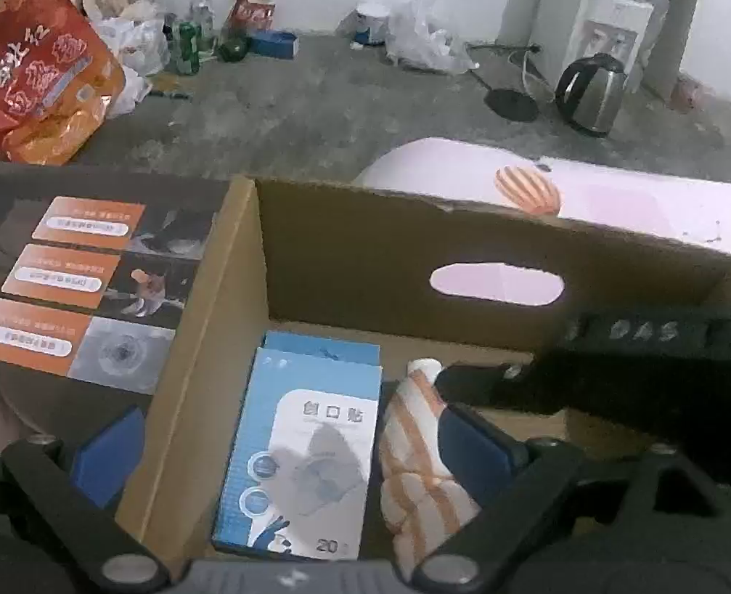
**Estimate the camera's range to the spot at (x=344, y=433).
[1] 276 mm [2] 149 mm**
1

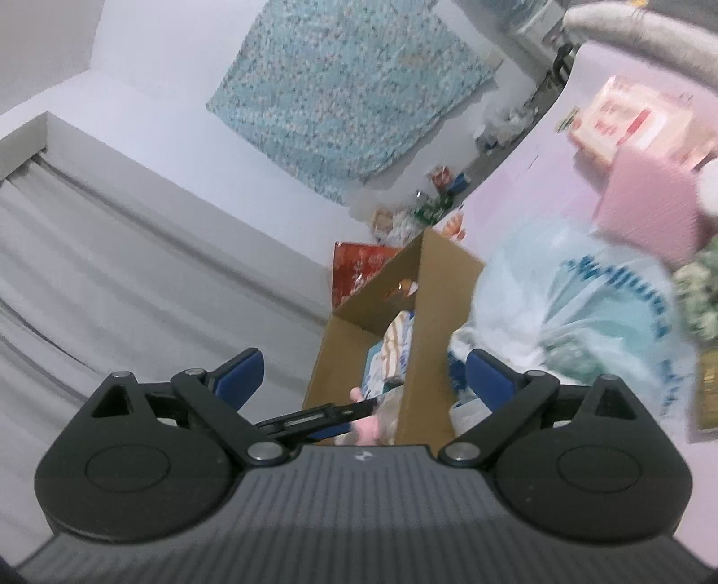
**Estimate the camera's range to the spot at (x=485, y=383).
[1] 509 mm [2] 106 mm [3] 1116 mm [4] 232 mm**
2

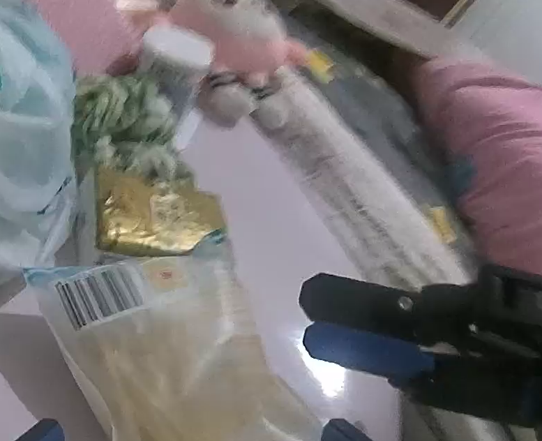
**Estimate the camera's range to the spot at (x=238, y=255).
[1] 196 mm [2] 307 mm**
2

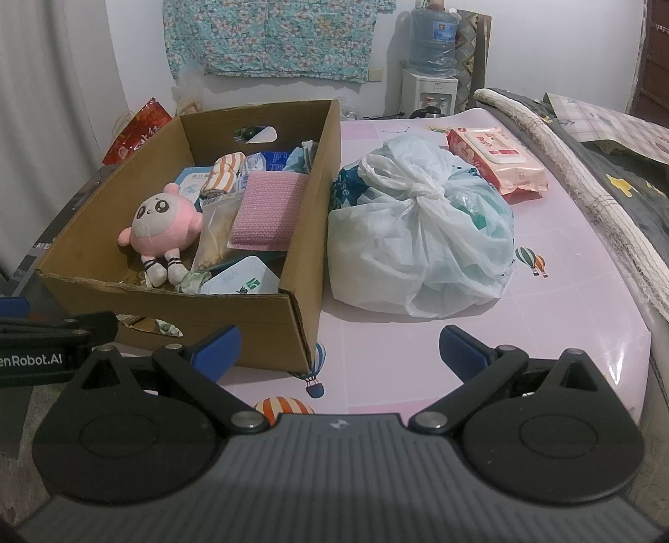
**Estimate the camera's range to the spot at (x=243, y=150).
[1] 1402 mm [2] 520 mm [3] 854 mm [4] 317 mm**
2

